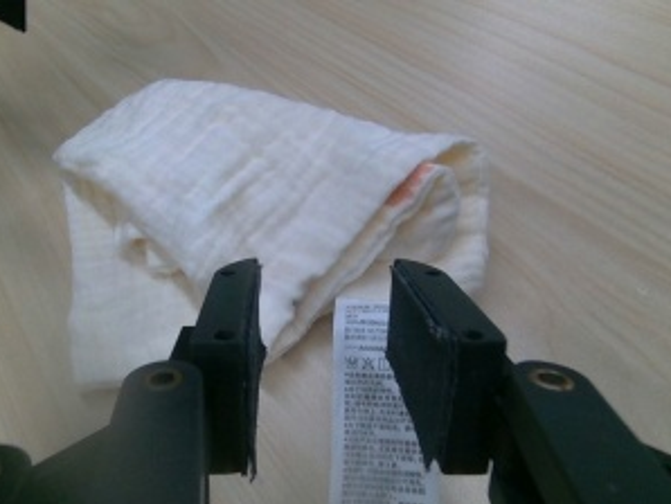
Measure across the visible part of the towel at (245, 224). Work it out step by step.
Physical size ≈ 16.8 cm
Opposite edges: (70, 239), (485, 205)
Apparent size = sqrt((485 - 70)^2 + (239 - 205)^2) = 416 px
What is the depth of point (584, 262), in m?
0.162
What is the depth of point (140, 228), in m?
0.177
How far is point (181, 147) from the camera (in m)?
0.178
